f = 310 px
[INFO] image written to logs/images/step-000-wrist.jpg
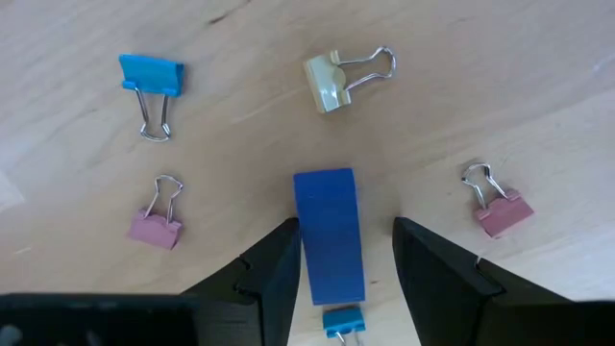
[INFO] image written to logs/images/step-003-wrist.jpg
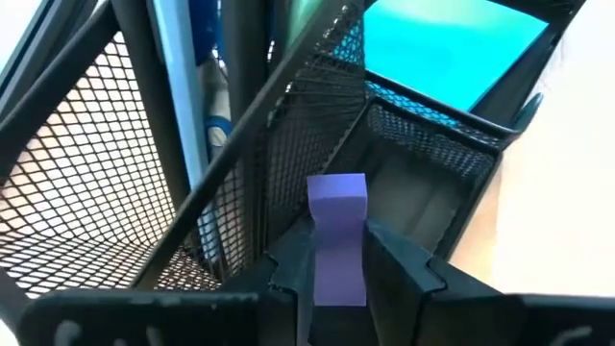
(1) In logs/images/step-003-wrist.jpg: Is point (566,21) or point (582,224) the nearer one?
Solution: Looks like point (582,224).
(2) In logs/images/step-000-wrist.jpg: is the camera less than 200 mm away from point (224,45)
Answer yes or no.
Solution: Yes
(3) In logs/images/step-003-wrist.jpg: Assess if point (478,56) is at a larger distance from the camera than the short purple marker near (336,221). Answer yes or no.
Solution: Yes
